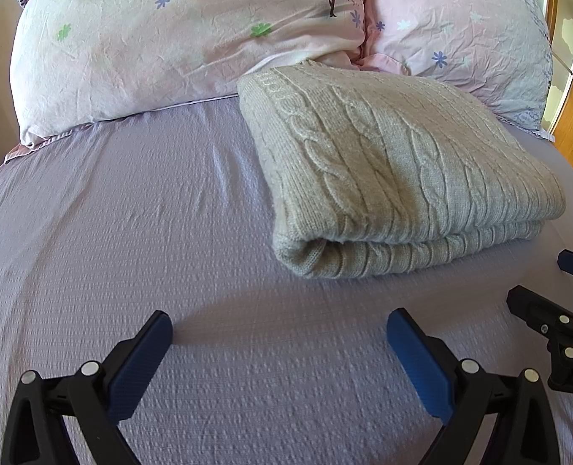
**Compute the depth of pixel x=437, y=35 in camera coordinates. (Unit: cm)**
Around 24.2 centimeters

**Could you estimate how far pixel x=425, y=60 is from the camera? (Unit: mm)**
Around 270 millimeters

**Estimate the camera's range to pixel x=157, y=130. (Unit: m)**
Around 0.226 meters

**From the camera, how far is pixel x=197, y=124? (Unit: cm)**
Around 22.8 centimeters

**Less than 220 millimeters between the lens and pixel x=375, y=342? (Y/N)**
Y

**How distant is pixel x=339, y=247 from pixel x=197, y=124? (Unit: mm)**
Around 183 millimeters

